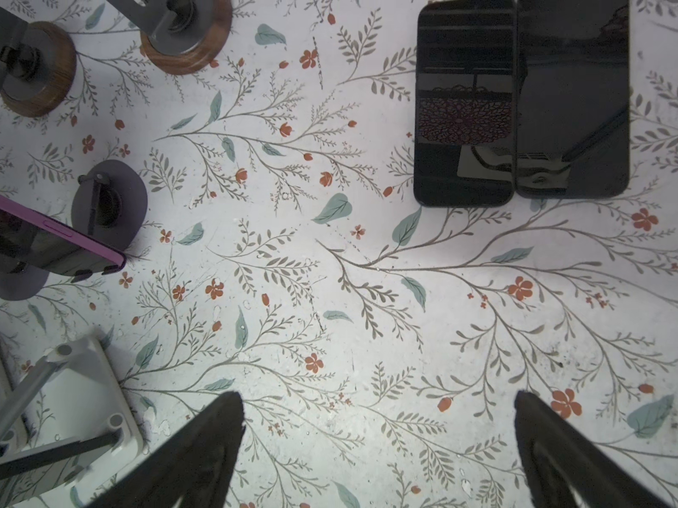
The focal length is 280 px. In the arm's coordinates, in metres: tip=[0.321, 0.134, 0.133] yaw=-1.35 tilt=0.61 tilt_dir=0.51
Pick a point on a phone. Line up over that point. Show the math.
Phone: pixel (465, 37)
Going straight down, the gripper lands at: (408, 337)
Offset right in the picture ~ 0.048 m
Offset up in the picture ~ 0.211 m
Picture right, in the arm's axes = (cos(yaw), sin(yaw)) = (cos(-1.35), sin(-1.35)) = (0.219, -0.976)
Picture up, in the arm's axes = (-sin(yaw), cos(yaw)) = (0.976, 0.219)
Move = offset right * picture right + offset up * picture up = 0.048 * (0.219, -0.976) + 0.211 * (0.976, 0.219) = (0.216, -0.001) m
New position = tip + move = (0.321, 0.134) + (0.216, -0.001) = (0.537, 0.133) m
Length of the move = sqrt(0.216**2 + (-0.001)**2) = 0.216 m
Lined up before the move (within 0.02 m)? 0.216 >= 0.02, so no
